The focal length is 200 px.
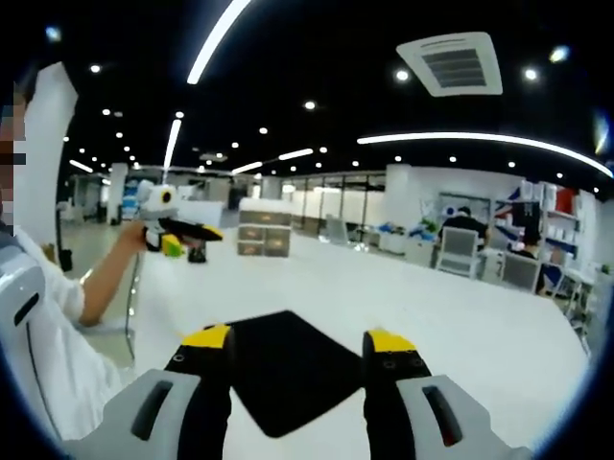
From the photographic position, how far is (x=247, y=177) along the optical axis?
18.187 ft

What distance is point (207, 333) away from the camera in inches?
3.52

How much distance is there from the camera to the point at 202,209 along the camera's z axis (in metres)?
1.303

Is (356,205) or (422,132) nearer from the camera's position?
(422,132)

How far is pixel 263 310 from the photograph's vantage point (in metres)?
0.435

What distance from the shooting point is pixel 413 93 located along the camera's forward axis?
6.395 feet

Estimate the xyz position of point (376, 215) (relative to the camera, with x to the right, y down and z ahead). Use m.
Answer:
(1.989, -0.611, 5.213)

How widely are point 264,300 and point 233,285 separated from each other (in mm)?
123

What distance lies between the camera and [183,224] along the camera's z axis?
1.139 ft

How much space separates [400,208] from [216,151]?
5.371 m

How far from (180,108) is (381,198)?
5.162 metres

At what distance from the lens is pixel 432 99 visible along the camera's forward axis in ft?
6.293

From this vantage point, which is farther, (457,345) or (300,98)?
(300,98)

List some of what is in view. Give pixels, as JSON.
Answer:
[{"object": "sleeve", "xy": [69, 299]}]

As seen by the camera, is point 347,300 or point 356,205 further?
point 356,205

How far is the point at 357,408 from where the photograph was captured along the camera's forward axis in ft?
0.597

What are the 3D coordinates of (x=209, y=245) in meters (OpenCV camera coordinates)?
(-0.485, 0.042, 0.983)

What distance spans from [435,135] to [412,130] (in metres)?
0.579
